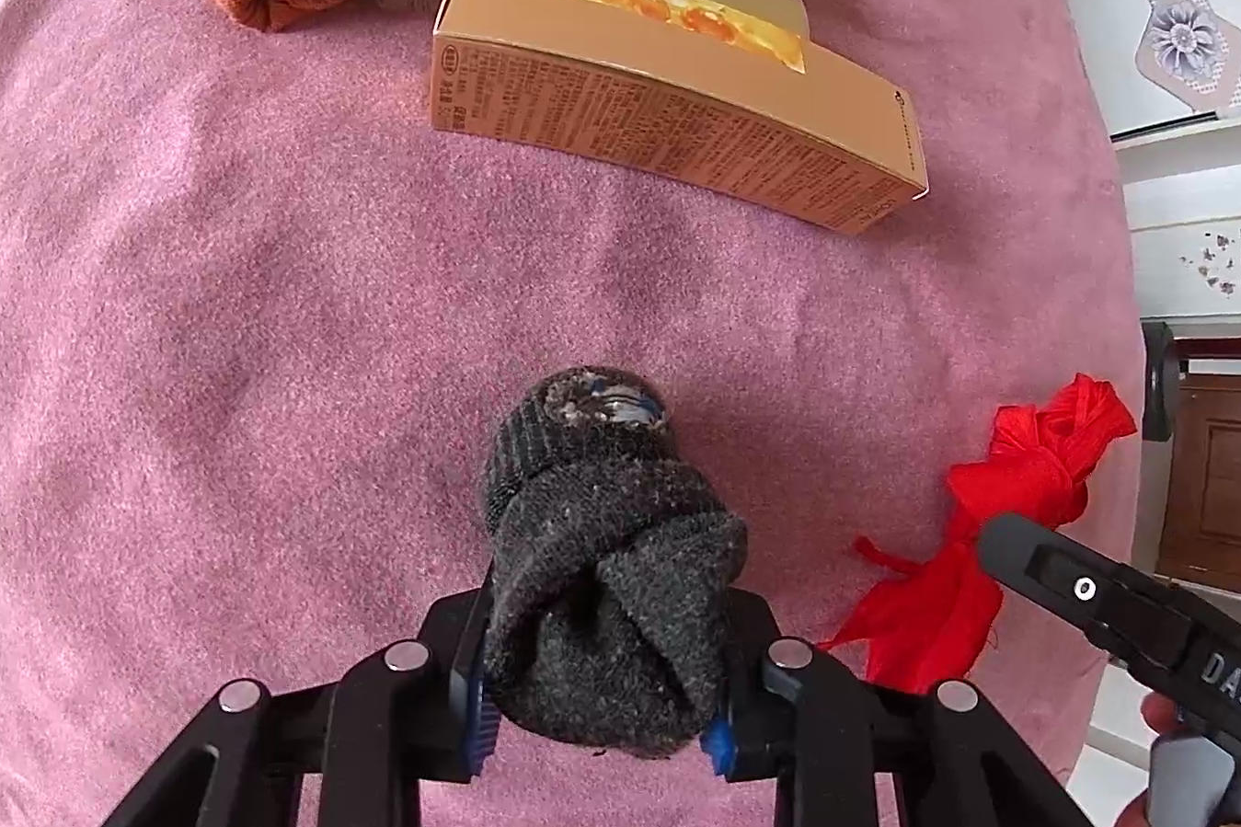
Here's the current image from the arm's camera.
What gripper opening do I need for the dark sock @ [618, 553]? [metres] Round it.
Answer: About 0.04 metres
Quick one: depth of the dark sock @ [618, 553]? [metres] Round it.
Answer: About 0.08 metres
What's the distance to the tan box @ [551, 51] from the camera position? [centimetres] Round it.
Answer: About 10 centimetres
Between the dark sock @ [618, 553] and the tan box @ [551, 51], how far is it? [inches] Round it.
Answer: About 4 inches
